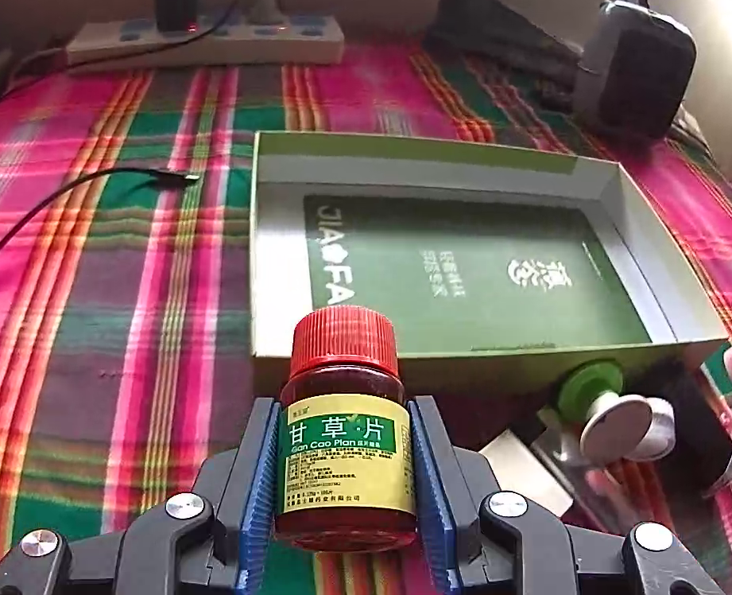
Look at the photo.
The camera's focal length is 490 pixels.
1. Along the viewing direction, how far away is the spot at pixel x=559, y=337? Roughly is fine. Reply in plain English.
The scene depth at the spot at pixel x=559, y=337 is 236mm.
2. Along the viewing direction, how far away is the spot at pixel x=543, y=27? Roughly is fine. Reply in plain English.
The scene depth at the spot at pixel x=543, y=27 is 506mm.
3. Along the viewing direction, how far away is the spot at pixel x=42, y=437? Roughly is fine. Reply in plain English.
The scene depth at the spot at pixel x=42, y=437 is 159mm.
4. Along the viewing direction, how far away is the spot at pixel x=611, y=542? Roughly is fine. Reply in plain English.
The scene depth at the spot at pixel x=611, y=542 is 70mm.
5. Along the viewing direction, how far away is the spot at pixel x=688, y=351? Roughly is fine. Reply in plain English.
The scene depth at the spot at pixel x=688, y=351 is 212mm.
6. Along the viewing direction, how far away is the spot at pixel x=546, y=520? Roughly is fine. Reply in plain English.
The scene depth at the spot at pixel x=546, y=520 is 73mm.
